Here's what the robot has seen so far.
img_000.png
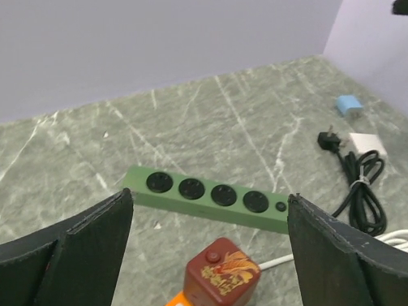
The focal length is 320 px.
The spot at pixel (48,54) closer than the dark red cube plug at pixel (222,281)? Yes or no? no
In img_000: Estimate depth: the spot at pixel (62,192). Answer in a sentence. The image puts the spot at pixel (62,192) at a depth of 44.5 cm.
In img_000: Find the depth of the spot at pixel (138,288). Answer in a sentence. From the lens, the spot at pixel (138,288) is about 36.2 cm away.
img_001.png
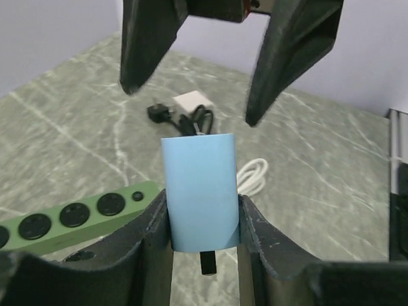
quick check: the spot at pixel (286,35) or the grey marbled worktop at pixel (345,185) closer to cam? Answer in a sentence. The spot at pixel (286,35) and the grey marbled worktop at pixel (345,185) differ in depth, and the closer of them is the spot at pixel (286,35).
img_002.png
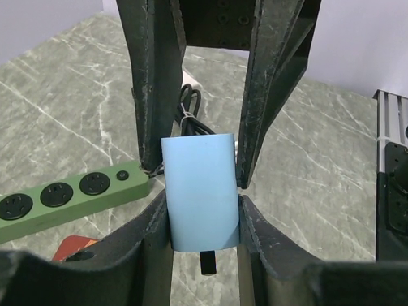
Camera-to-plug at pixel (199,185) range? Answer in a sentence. The plug at pixel (199,185) has a depth from the camera of 11.3 cm.
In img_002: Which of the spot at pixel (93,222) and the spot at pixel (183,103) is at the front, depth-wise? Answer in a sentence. Of the two, the spot at pixel (93,222) and the spot at pixel (183,103), the one nearest the camera is the spot at pixel (93,222).
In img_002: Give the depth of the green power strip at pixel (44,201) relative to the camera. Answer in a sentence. As far as I can tell, the green power strip at pixel (44,201) is 38.1 cm from the camera.
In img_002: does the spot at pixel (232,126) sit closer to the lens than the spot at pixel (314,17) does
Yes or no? no
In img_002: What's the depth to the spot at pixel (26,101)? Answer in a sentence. The distance from the camera to the spot at pixel (26,101) is 54.9 cm.
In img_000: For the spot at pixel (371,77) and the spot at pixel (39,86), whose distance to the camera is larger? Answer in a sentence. From the camera's viewpoint, the farther of the spot at pixel (371,77) and the spot at pixel (39,86) is the spot at pixel (371,77).
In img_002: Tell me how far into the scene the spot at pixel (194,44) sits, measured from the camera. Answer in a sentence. Seen from the camera, the spot at pixel (194,44) lies at a depth of 17.0 cm.
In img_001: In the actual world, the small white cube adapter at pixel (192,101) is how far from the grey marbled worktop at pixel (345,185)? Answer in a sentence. distance from the small white cube adapter at pixel (192,101) to the grey marbled worktop at pixel (345,185) is roughly 30.9 cm
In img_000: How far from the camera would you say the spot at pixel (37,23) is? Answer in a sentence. Along the camera's viewing axis, the spot at pixel (37,23) is 46.8 cm out.
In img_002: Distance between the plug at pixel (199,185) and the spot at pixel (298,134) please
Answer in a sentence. The distance of the plug at pixel (199,185) from the spot at pixel (298,134) is about 48.3 cm.
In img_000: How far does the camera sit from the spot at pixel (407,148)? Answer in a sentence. The camera is separated from the spot at pixel (407,148) by 60.1 cm.
